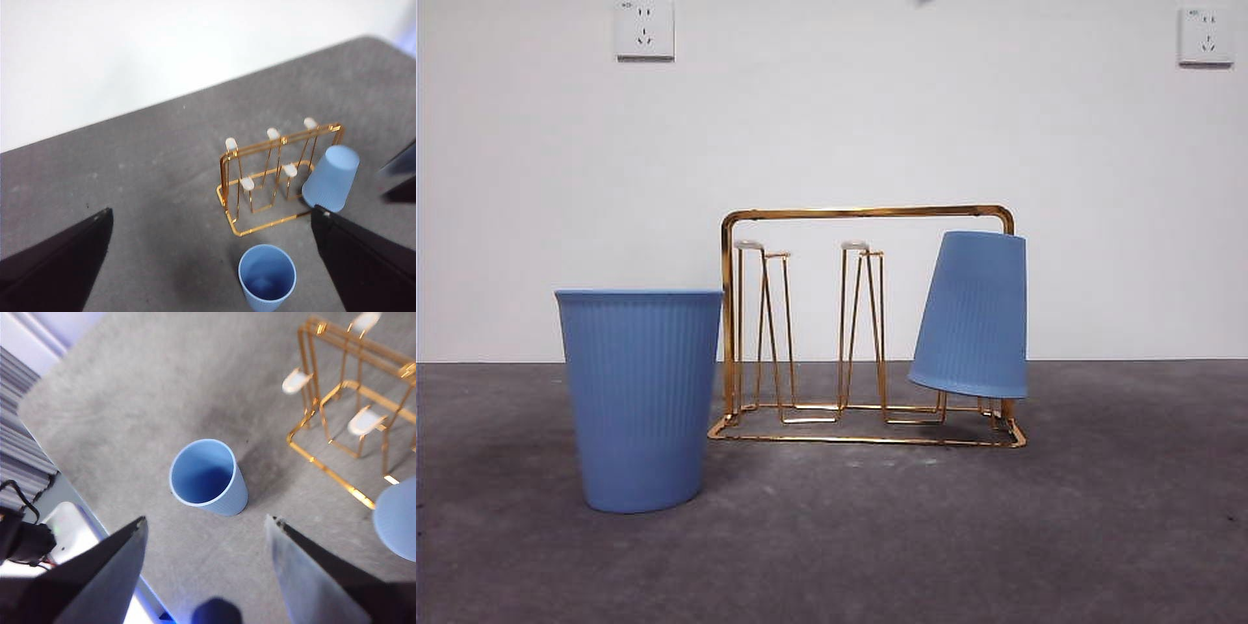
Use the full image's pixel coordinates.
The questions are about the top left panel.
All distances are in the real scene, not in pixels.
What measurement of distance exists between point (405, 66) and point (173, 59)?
729 mm

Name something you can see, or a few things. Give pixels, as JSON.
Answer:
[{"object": "rack", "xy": [279, 176]}]

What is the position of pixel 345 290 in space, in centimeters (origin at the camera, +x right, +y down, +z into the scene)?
(4.8, 4.8, 10.7)

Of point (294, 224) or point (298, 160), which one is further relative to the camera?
point (298, 160)

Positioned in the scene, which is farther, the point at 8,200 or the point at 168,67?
the point at 168,67

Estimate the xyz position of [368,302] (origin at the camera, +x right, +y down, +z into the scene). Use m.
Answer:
(0.050, 0.047, 0.095)

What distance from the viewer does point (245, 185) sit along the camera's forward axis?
494mm

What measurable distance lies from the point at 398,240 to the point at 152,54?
69.2cm

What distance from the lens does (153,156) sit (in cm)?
75.6

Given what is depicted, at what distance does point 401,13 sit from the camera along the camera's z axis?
98.8 centimetres

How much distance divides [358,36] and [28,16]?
37.48 inches

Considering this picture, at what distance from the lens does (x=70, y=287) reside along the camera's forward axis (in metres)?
0.098

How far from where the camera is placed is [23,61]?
2.160ft

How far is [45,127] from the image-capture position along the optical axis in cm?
79.5

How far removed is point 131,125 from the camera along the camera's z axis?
841mm

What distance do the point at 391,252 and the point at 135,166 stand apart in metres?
0.694

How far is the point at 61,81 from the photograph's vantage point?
724mm
